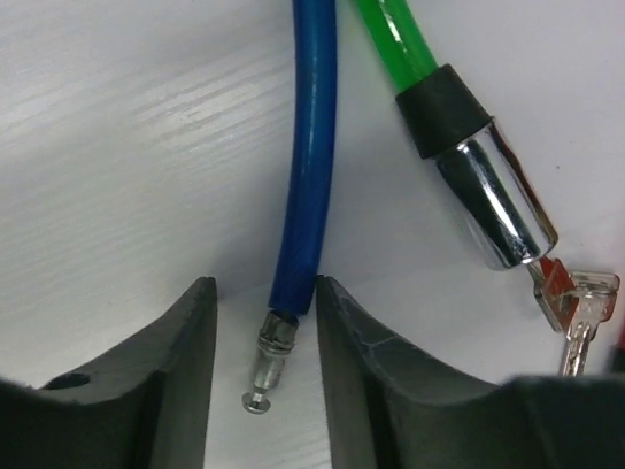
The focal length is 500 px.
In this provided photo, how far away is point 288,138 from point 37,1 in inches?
3.16

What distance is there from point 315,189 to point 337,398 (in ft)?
0.20

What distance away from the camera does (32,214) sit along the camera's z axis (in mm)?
141

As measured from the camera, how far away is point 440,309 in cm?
15.9

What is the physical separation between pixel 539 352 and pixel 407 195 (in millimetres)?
68

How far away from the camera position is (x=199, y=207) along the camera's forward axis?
0.15m

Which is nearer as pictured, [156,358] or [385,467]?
[385,467]

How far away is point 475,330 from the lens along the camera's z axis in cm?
16.2

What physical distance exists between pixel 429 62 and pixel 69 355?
0.14m

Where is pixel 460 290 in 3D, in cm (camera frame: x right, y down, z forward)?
(4.6, 1.7, 15.9)

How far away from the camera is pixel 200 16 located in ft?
0.45

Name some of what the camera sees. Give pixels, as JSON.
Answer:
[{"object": "blue cable", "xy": [310, 125]}]

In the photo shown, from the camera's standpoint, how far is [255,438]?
6.30 inches

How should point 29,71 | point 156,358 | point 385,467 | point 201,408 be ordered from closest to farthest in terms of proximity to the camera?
point 385,467 < point 156,358 < point 201,408 < point 29,71

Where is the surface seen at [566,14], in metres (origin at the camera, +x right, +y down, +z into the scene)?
(0.073, -0.064, 0.148)

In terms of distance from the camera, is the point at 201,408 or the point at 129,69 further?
the point at 129,69

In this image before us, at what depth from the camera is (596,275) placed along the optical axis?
6.34 inches

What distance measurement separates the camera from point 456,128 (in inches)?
5.20
